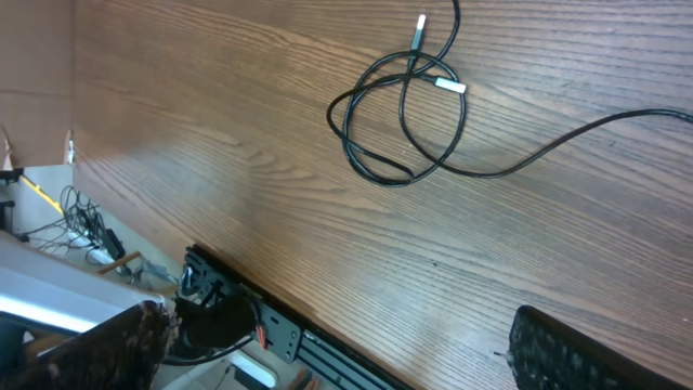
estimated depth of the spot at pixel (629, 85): 290 millimeters.
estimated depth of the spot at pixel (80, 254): 2682 millimeters.
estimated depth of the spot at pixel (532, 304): 356 millimeters.
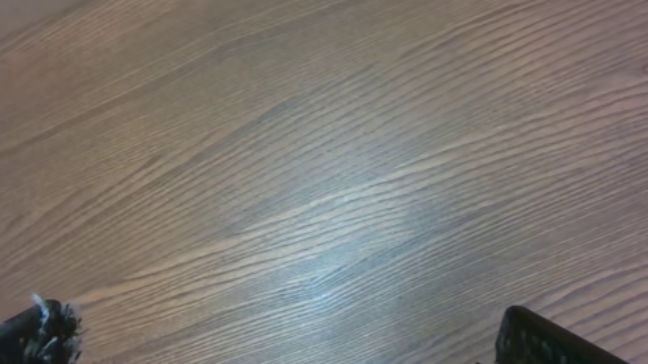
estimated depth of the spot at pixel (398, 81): 478 millimeters.
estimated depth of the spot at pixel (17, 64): 539 millimeters.
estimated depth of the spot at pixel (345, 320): 426 millimeters.
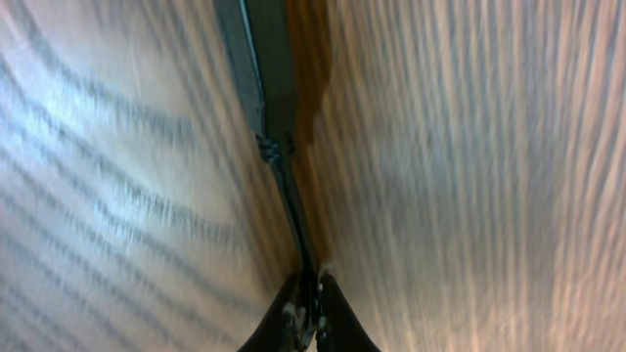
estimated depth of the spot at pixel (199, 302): 94 millimeters.
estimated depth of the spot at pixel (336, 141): 81 millimeters.
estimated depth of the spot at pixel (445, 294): 103 millimeters.
